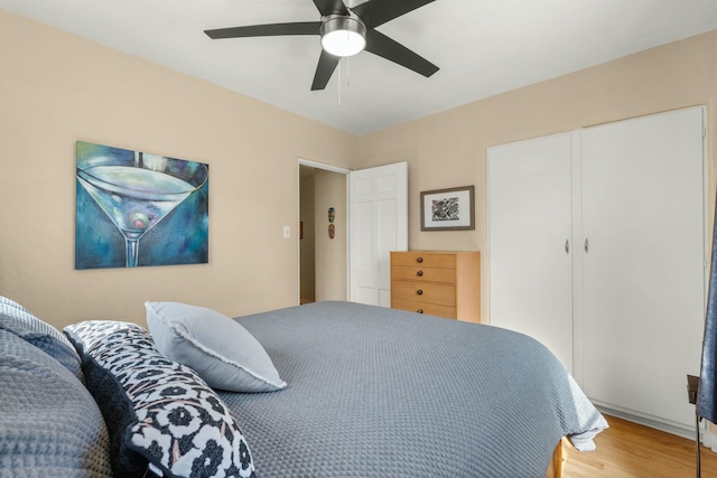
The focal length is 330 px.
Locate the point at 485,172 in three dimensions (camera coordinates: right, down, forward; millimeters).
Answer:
(1136, -591, 2910)

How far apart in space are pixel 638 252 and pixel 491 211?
1035mm

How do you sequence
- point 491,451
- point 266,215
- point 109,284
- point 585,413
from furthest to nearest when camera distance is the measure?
1. point 266,215
2. point 109,284
3. point 585,413
4. point 491,451

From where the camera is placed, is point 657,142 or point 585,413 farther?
point 657,142

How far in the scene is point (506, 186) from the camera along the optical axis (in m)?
2.76

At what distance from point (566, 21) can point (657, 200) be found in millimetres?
1268

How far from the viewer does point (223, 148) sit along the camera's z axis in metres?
2.74

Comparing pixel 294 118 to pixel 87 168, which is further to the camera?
pixel 294 118

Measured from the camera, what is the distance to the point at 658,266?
2105mm

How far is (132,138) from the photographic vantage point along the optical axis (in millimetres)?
2258

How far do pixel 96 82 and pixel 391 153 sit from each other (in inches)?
101

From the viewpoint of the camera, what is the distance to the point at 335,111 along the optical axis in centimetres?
326

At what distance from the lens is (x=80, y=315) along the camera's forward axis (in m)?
2.05

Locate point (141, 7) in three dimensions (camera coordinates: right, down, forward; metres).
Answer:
(-1.20, -1.28, 1.80)

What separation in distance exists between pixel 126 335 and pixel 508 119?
9.81 ft

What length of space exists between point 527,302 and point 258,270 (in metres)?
2.32

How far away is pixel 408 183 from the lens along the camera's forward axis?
3.48 m

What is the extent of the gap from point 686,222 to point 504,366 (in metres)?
1.84

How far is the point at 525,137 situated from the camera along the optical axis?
106 inches

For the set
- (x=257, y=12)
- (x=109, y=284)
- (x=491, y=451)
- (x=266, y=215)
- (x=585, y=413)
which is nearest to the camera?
(x=491, y=451)

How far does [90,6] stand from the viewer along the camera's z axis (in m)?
1.80

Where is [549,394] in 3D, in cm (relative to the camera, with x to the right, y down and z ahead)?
(68, 55, 116)

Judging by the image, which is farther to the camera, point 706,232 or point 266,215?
point 266,215
